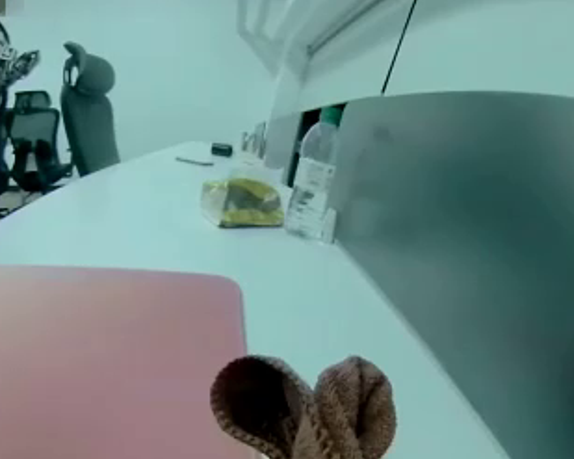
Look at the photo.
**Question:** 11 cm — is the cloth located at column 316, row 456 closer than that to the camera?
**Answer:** Yes

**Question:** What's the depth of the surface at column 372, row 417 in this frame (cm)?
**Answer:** ~8.4 cm

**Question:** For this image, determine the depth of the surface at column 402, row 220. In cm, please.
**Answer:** ~31.5 cm

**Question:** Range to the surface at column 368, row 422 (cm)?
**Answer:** ~8.3 cm

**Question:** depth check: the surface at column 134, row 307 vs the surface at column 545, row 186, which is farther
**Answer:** The surface at column 134, row 307

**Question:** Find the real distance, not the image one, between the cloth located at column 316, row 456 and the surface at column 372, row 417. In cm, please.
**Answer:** ~2.7 cm

